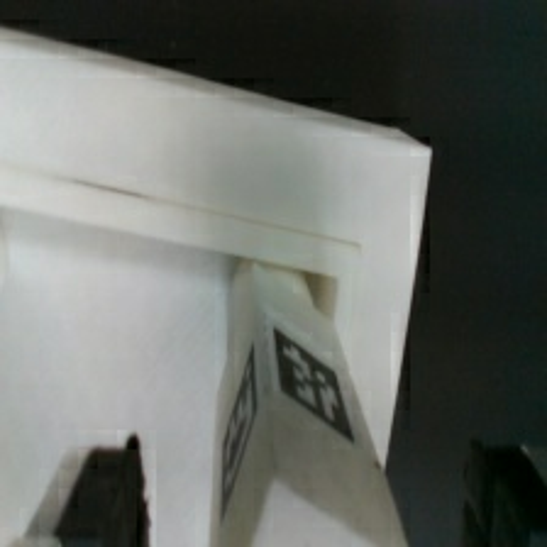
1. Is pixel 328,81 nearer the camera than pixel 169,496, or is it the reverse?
pixel 328,81
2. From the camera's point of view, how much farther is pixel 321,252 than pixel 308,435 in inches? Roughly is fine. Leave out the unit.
2
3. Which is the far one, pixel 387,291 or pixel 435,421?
pixel 435,421
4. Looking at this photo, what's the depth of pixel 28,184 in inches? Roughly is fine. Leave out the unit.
5
